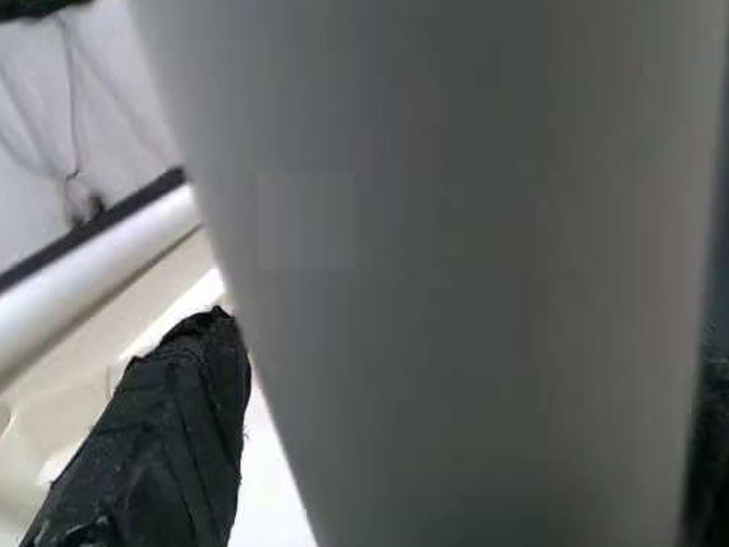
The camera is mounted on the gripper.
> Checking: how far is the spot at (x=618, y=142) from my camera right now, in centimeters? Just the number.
4.0
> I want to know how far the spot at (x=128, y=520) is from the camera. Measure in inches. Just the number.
2.4
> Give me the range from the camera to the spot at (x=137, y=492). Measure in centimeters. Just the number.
6.3
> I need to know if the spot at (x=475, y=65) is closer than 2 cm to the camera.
No.
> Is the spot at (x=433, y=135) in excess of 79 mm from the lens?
No.
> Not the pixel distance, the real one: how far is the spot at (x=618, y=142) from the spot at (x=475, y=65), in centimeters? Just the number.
1.1
